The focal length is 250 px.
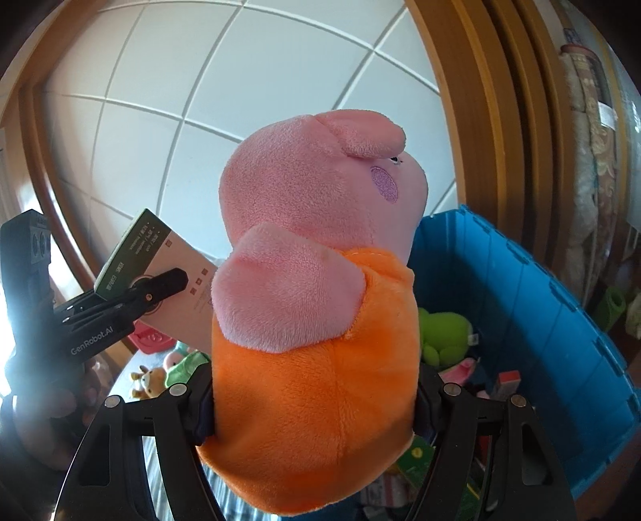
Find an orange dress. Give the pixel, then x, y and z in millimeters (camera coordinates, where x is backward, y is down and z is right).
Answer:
[334,394], at (-67, 36, 5)

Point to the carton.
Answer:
(192, 308)

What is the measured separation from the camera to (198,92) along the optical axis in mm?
476

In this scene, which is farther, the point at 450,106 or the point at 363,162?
the point at 450,106

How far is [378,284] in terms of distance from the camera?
7.9 centimetres

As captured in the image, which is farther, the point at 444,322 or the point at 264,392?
the point at 444,322

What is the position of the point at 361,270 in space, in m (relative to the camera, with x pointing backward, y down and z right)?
(-0.081, -0.001, 0.014)

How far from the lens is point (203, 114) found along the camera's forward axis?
0.517 m

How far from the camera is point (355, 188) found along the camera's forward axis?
0.291ft

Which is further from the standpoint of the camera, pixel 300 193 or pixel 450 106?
pixel 450 106

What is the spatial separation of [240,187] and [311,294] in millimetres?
50

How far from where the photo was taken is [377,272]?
83 millimetres

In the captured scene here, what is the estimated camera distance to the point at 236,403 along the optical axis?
7.1 centimetres

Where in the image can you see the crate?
(553, 304)

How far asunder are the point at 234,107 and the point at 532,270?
70.3cm

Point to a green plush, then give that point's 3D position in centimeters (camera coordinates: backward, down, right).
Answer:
[440,332], at (-45.3, 12.2, 24.8)

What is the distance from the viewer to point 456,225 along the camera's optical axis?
0.439 m

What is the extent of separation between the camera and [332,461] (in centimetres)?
6.2

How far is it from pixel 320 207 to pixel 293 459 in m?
0.084

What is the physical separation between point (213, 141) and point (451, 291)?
71.3 cm

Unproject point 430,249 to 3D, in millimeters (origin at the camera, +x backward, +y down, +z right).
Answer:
(-474, -47, 231)
